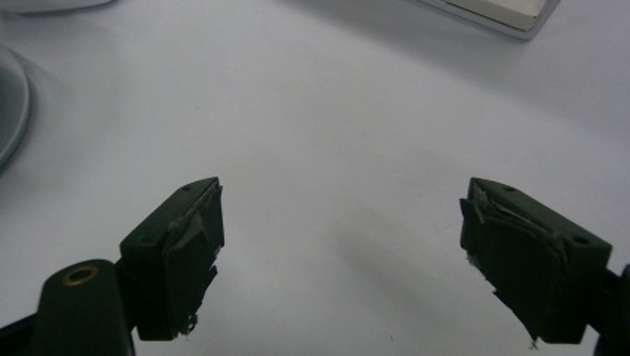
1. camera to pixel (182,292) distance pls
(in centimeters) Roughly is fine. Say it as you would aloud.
Seven centimetres.
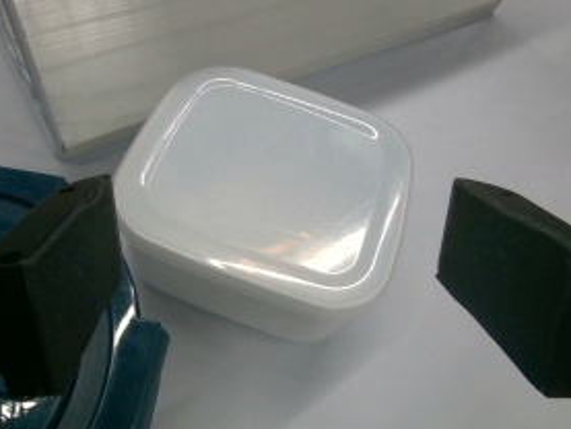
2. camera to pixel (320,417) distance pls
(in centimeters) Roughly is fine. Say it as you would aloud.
Twenty-one centimetres.
